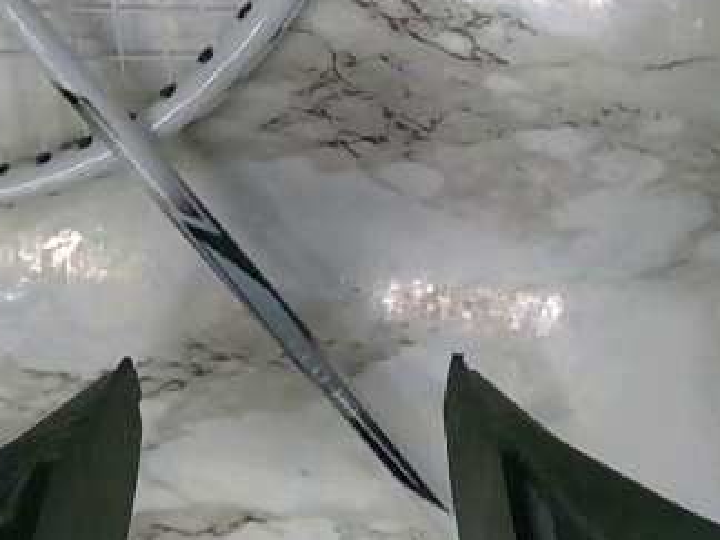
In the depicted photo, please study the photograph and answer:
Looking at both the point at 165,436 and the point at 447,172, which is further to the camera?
the point at 165,436

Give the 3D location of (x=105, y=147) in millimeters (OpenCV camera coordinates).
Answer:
(-50, -24, 168)

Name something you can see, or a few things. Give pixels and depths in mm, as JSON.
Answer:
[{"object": "thin dark shaft", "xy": [190, 227], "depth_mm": 164}]

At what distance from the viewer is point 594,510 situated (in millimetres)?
85

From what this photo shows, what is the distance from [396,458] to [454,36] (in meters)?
0.10

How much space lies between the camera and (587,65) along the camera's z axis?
17.7cm

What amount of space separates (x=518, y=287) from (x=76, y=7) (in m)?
0.11

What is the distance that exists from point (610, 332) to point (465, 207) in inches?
1.81

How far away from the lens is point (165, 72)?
17.1 cm

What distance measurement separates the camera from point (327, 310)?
0.20 meters

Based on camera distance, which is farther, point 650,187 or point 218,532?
point 218,532

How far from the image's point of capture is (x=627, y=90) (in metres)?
0.18

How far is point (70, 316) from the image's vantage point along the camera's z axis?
192 mm

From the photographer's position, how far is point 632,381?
0.677 feet

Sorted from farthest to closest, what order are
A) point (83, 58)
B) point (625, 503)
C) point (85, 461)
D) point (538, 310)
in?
point (538, 310), point (83, 58), point (85, 461), point (625, 503)

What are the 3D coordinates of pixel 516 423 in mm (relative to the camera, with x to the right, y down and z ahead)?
(20, 20, 114)

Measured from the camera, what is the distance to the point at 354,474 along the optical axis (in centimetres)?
21.2

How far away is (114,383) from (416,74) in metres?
0.09
